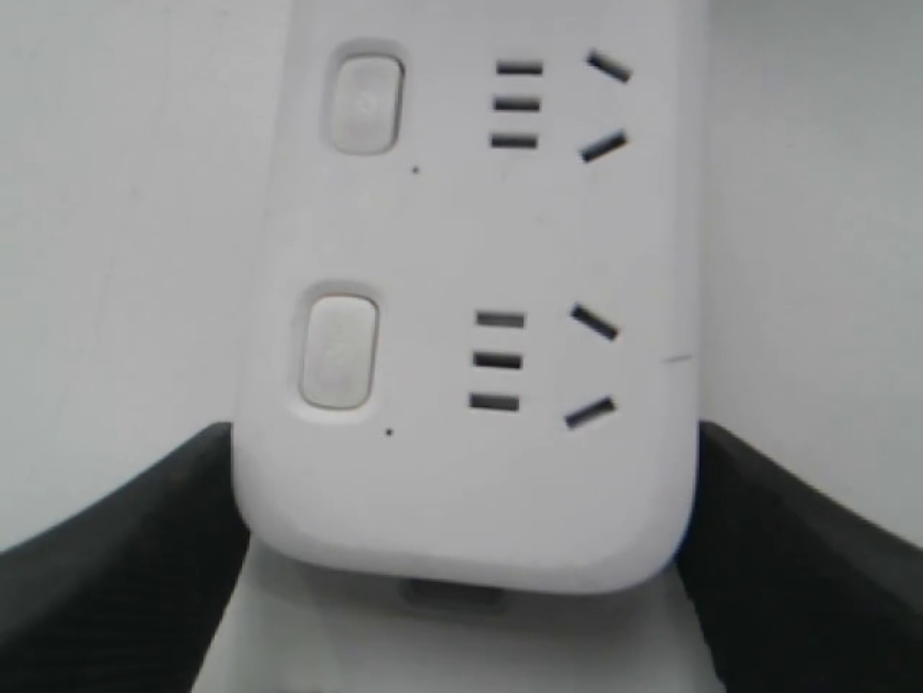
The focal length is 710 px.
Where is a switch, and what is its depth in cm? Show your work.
Position in the image: (341, 321)
Edge pixels: (333, 407), (346, 297)
Size in pixels = √((346 - 333)² + (407 - 297)²) = 111 px
Real size ≈ 1.7 cm
Distance = focal length · real size / size in pixels = 710 · 1.7 / 111 = 10.9 cm
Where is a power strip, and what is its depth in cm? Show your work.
Position in the image: (466, 410)
Edge pixels: (258, 288), (695, 298)
Size in pixels = √((695 - 258)² + (298 - 288)²) = 437 px
Real size ≈ 6.8 cm
Distance = focal length · real size / size in pixels = 710 · 6.8 / 437 = 11.0 cm
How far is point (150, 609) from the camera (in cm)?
8.9
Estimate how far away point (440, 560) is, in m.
0.101
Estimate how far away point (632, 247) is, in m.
0.108
